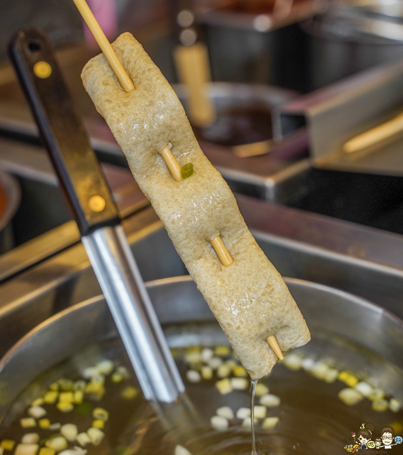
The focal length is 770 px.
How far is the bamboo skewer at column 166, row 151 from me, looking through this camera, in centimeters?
34.2 cm.

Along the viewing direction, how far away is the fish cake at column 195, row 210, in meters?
0.337 m.

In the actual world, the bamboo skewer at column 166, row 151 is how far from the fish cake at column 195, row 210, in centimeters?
2.9 cm.

